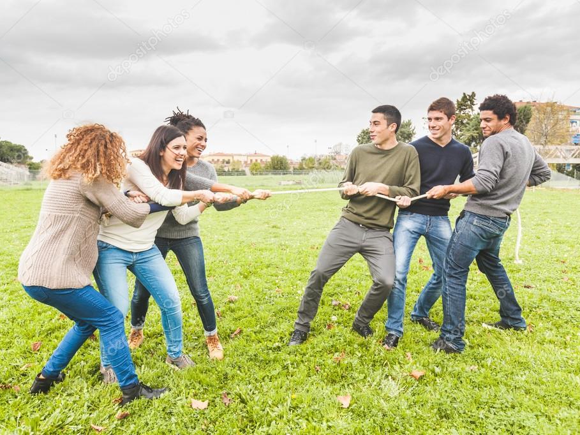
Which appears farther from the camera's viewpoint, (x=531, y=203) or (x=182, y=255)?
(x=531, y=203)

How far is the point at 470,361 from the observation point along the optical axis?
4.24 meters

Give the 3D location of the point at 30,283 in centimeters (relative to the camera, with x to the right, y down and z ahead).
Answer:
(-194, 49, 287)

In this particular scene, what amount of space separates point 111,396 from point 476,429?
124 inches

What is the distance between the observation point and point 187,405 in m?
3.48

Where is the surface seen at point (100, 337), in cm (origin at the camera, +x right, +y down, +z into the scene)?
(-162, 103, 331)

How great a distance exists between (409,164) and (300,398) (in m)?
2.81

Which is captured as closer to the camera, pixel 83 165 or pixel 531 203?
pixel 83 165

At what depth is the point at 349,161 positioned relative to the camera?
485 centimetres

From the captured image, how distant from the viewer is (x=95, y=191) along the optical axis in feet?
9.85

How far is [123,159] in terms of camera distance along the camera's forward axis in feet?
10.4

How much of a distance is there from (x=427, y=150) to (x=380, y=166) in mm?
717

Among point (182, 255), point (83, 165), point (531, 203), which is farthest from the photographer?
point (531, 203)

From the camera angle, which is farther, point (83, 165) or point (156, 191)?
point (156, 191)

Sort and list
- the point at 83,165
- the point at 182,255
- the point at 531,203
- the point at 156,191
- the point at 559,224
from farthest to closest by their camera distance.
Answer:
the point at 531,203 → the point at 559,224 → the point at 182,255 → the point at 156,191 → the point at 83,165

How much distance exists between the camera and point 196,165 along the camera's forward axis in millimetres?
4525

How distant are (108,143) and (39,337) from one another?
10.1 ft

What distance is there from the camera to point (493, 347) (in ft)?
14.9

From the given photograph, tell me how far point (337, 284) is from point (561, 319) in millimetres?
3118

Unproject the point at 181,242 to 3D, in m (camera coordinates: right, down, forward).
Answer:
(-1.16, 0.27, 4.15)

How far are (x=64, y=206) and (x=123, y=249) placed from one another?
28.0 inches

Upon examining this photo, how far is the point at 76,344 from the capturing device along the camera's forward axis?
3389mm

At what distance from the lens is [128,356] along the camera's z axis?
11.1ft
